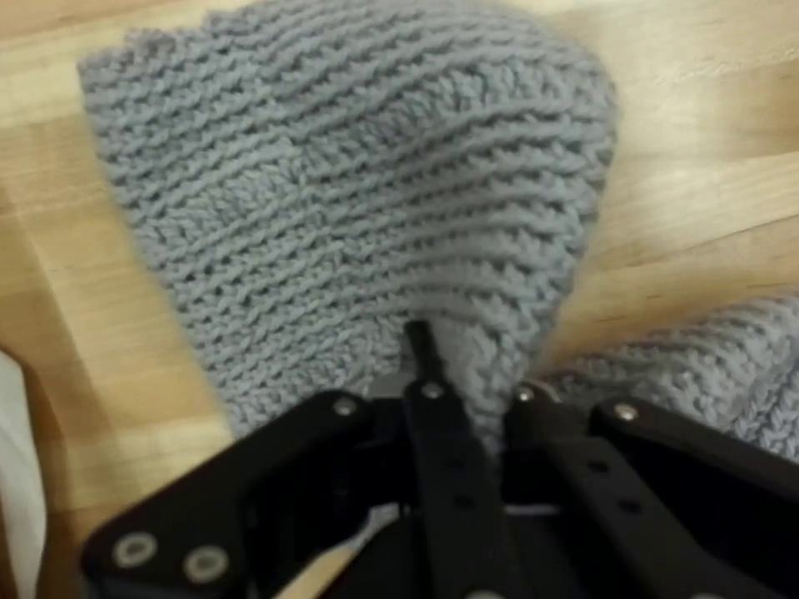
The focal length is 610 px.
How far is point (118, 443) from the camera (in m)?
0.22
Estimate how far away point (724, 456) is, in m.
0.11
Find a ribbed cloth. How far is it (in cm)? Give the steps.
Position in the image: (354, 144)
Endpoints: (126, 218), (596, 212)
Size in the image = √((596 - 126)² + (218 - 212)²) = 470 px
Physical size ≈ 12.7 cm
Depth = focal length · physical size / size in the image = 610 · 12.7 / 470 = 16.5 cm
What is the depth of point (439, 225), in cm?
15.5
